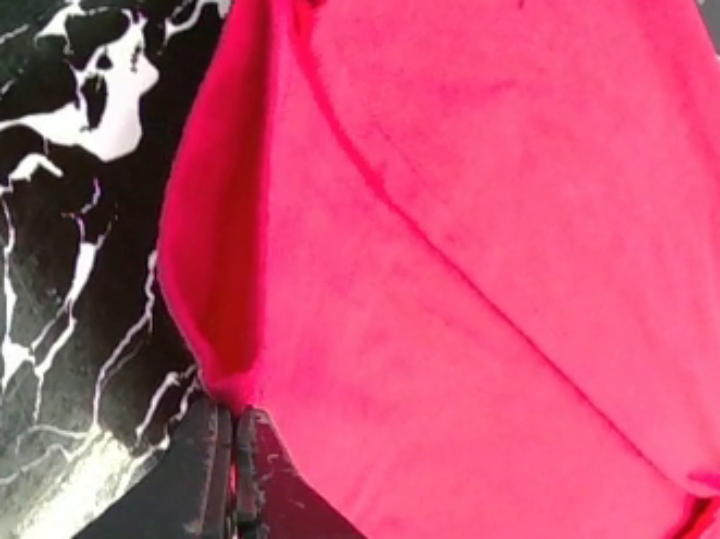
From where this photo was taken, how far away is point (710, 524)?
48.3cm, roughly.
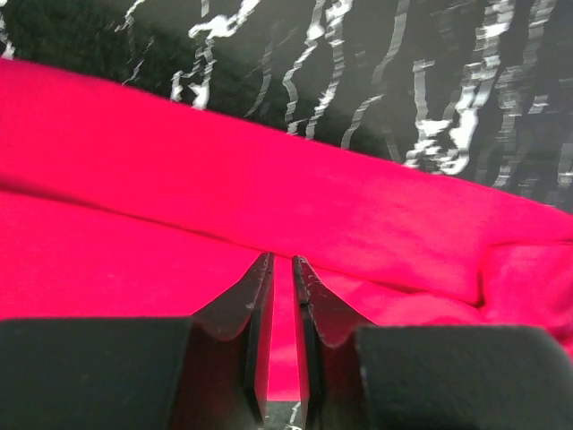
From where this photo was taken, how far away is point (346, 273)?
25.2cm, roughly.
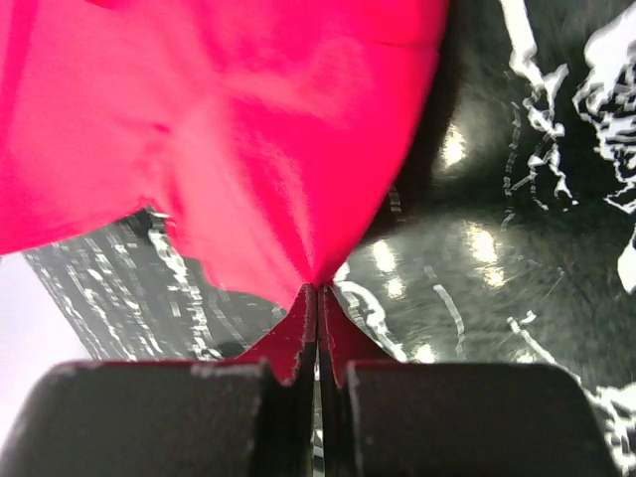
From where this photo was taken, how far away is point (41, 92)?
29.0cm, roughly.
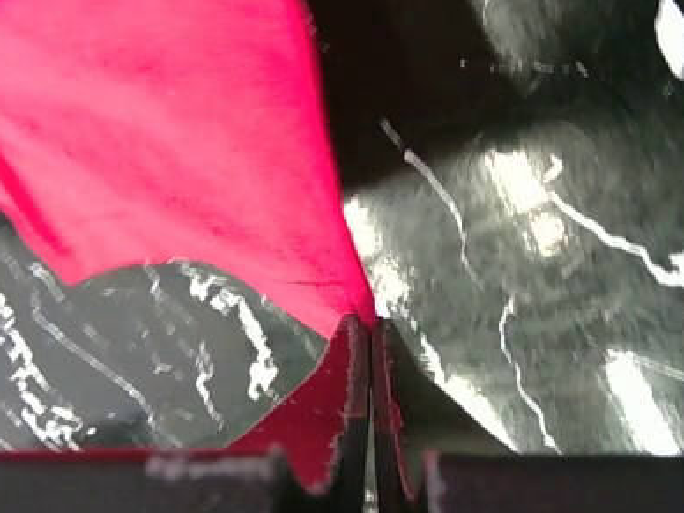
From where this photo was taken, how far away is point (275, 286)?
21.8cm, roughly.
